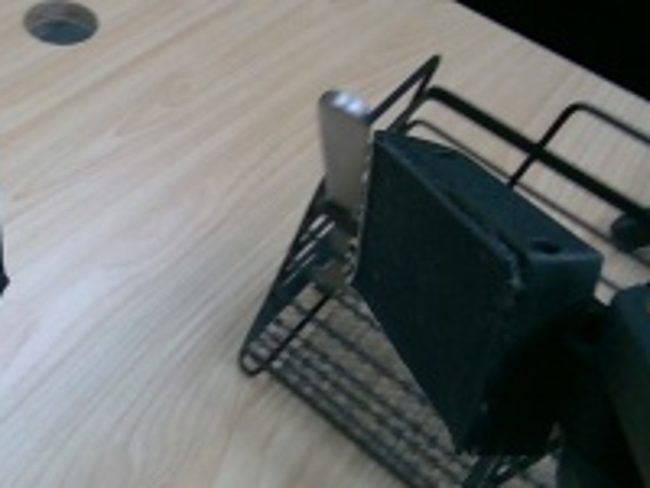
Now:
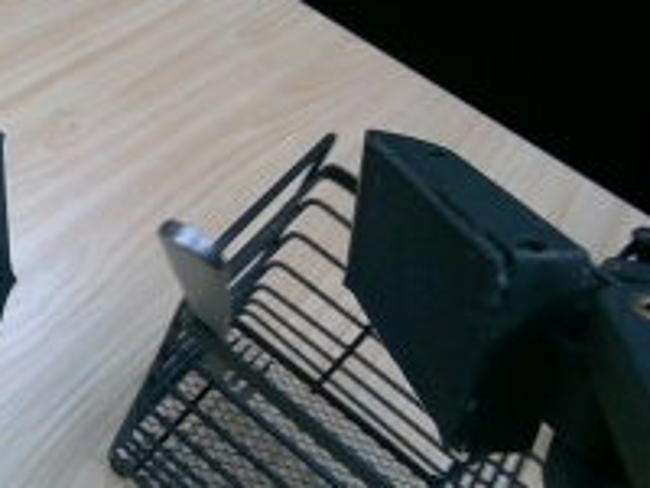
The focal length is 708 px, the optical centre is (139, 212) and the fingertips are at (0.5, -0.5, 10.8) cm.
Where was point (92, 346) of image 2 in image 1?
[217, 270]
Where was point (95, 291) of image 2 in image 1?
[215, 225]
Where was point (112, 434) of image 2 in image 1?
[239, 340]
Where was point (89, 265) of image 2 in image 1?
[209, 203]
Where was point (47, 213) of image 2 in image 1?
[167, 161]
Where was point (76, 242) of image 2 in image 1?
[196, 184]
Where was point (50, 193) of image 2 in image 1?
[170, 143]
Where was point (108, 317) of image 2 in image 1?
[229, 246]
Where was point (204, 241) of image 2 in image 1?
[356, 105]
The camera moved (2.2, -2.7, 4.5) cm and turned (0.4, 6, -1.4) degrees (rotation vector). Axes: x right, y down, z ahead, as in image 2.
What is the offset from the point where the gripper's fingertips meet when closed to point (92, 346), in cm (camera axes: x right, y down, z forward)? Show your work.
In image 1: (217, 270)
Lens distortion: small
With the camera's turn undone = (217, 270) rotated by (-0.4, -6, 1.4) degrees = (141, 276)
Parallax in y = 276 - 346 = -70 px
Pixels from centre = 276 - 212 = 64 px
Depth = (focal length * move down - pixels from centre * move ahead) / parallax = (708 * (-2.7) - 64 * 4.5) / (-70) = (-1911.6 - 288) / (-70) = -2199.6 / (-70) = 31.4 cm
Right of the camera = (x - centre x) * depth / focal length = (92 - 139) * 31.4 / 708 = -2.1 cm
Down from the camera = (y - centre y) * depth / focal length = (346 - 212) * 31.4 / 708 = 5.9 cm
From the fingertips = (right, down, depth) - fingertips = (-2.1, 5.9, 31.4) - (0.5, -0.5, 10.8) = (-2.6, 6.4, 20.6) cm
Is that point where the fingertips would close? no
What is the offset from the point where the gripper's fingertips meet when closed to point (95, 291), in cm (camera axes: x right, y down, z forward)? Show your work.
In image 1: (215, 225)
Lens distortion: small
With the camera's turn undone = (215, 225) rotated by (-0.4, -6, 1.4) degrees = (140, 231)
Parallax in y = 231 - 291 = -60 px
Pixels from centre = 231 - 212 = 19 px
Depth = (focal length * move down - pixels from centre * move ahead) / parallax = (708 * (-2.7) - 19 * 4.5) / (-60) = (-1911.6 - 85.5) / (-60) = -1997.1 / (-60) = 33.3 cm
Right of the camera = (x - centre x) * depth / focal length = (95 - 139) * 33.3 / 708 = -2.1 cm
Down from the camera = (y - centre y) * depth / focal length = (291 - 212) * 33.3 / 708 = 3.7 cm
From the fingertips = (right, down, depth) - fingertips = (-2.1, 3.7, 33.3) - (0.5, -0.5, 10.8) = (-2.6, 4.2, 22.5) cm
Is that point where the fingertips would close? no
